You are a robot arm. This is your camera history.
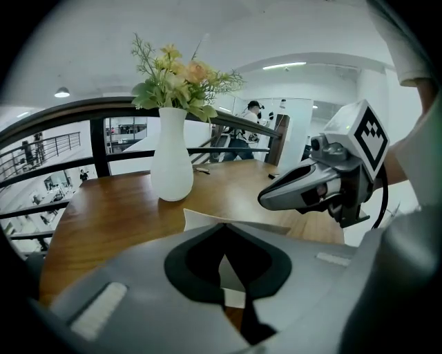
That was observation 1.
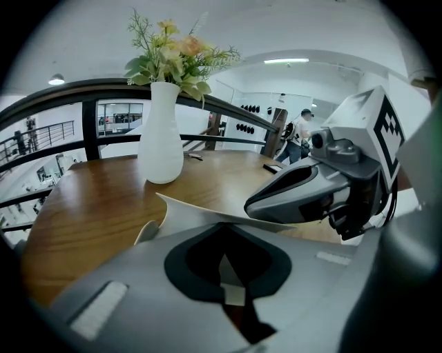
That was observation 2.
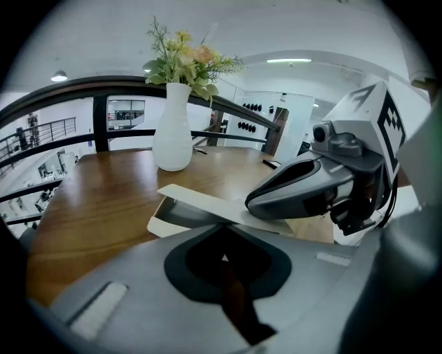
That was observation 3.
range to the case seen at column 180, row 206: 15.3 cm.
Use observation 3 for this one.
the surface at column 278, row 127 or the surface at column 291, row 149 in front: The surface at column 278, row 127.
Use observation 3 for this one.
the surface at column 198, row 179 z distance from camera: 24.2 cm.
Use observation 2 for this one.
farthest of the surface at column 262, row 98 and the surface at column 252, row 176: The surface at column 262, row 98.
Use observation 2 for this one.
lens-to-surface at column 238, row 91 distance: 321.4 cm.
